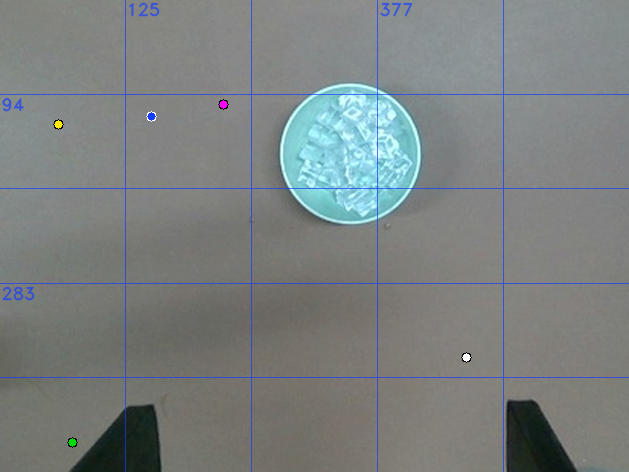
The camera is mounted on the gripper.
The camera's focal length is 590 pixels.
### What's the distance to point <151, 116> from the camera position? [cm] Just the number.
62.4

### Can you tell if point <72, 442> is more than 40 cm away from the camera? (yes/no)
yes

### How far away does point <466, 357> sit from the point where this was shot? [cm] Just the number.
64.2

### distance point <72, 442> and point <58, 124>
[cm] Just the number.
35.6

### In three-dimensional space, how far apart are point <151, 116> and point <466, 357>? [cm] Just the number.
42.3

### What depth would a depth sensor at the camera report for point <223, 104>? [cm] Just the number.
61.4

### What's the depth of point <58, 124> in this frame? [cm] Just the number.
63.5

